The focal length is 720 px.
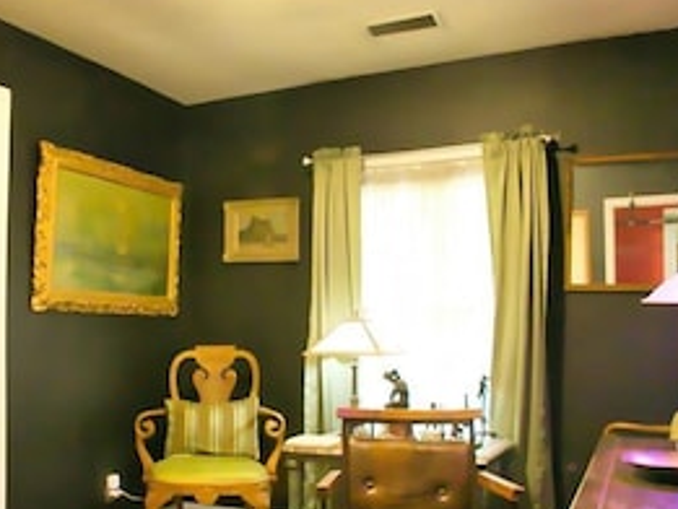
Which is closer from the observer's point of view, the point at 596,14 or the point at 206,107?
the point at 596,14

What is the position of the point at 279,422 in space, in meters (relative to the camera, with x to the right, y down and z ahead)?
(-0.33, 0.88, 3.69)

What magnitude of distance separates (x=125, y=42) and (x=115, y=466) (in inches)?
84.6

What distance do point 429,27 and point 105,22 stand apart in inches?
57.2

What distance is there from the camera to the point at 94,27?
3.29m

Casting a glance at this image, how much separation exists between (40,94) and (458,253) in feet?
7.13

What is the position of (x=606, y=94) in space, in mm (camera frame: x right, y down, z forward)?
(1221, -727, 3561)

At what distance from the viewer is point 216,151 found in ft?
14.2

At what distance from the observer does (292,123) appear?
13.7ft

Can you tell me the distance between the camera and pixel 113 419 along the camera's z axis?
367 centimetres

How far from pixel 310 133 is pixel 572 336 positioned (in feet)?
5.79

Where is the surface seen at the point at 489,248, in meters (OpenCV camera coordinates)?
(0.71, -0.02, 3.61)

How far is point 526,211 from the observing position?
3.48m

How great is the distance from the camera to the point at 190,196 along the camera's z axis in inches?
171

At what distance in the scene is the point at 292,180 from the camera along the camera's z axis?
4123 mm

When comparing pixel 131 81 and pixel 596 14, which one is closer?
pixel 596 14

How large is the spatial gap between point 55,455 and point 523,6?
291 cm

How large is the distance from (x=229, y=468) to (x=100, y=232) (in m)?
1.36

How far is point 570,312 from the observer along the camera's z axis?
137 inches

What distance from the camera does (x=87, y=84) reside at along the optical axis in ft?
12.0
